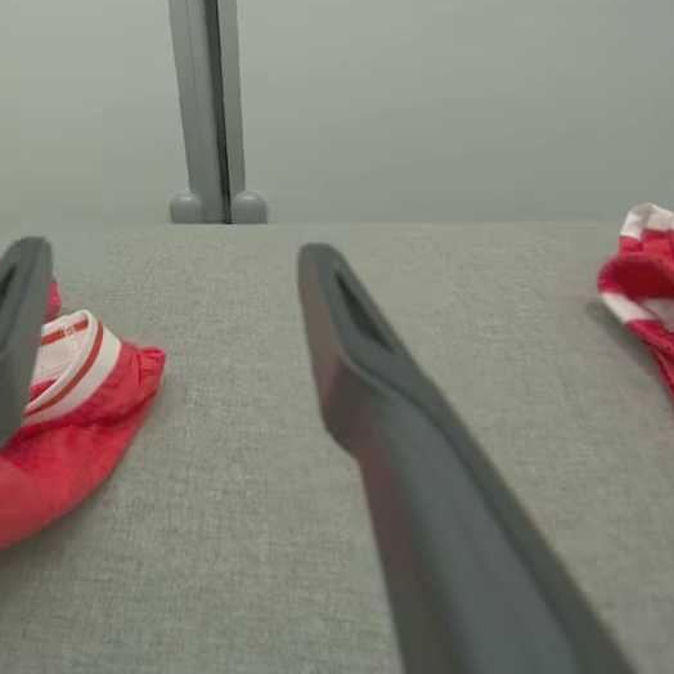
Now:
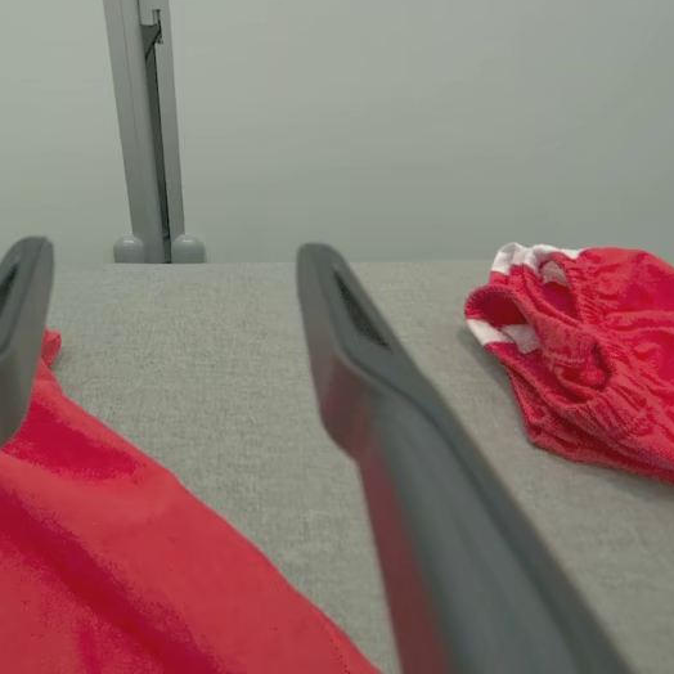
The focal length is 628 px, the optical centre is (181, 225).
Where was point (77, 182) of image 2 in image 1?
[131, 136]
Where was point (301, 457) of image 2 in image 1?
hidden
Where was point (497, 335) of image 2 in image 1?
[638, 310]
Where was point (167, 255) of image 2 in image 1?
[227, 214]
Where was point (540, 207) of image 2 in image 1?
[639, 162]
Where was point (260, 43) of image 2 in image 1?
out of view
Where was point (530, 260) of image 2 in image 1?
out of view
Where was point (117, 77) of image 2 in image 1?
[175, 22]
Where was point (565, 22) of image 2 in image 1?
out of view
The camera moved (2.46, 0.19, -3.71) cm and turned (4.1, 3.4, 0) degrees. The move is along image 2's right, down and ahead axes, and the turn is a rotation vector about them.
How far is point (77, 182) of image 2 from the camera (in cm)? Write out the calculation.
Match in image 1: (131, 136)
Lens distortion: small
With the camera's turn undone = (131, 136) rotated by (-4.1, -3.4, 0) degrees = (94, 181)
Parallax in x = 94 - 77 = 17 px
Pixels from centre = 94 - 181 = -87 px
Depth = (focal length * move right - pixels from centre * move ahead) / parallax = (628 * 2.46 - (-87) * (-3.71)) / 17 = (1544.88 - 322.77) / 17 = 1222.11 / 17 = 71.9 cm
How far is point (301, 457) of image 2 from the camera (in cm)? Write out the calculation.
Match in image 1: hidden, so can't triangulate
Estimated depth ~ 26.6 cm
